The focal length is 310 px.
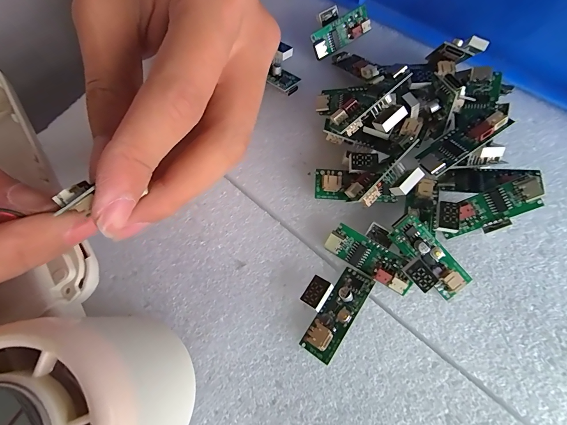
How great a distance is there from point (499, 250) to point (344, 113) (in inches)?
3.71

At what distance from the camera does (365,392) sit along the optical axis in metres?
0.121

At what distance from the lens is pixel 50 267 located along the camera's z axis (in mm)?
101

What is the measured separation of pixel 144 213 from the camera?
10.7cm

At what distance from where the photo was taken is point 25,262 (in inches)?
3.47

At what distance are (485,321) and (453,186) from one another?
5.9 cm

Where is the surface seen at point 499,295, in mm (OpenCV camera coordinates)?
(94, 36, 135)

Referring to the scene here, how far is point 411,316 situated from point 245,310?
0.070m

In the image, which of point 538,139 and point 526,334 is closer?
point 526,334

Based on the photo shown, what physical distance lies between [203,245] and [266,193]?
0.037m

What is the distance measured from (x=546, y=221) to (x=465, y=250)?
44mm

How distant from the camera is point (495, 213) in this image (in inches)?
5.14

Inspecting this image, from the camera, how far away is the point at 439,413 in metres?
0.119

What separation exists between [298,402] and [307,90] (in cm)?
14.8

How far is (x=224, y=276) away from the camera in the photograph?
134 mm

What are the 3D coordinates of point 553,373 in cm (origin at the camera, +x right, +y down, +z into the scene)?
(10.9, 6.5, 12.4)

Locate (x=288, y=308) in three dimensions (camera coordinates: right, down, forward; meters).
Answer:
(0.002, 0.040, 0.130)

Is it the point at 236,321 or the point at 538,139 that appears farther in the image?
the point at 538,139

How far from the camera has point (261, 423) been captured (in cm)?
11.8

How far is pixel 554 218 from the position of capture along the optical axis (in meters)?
0.147
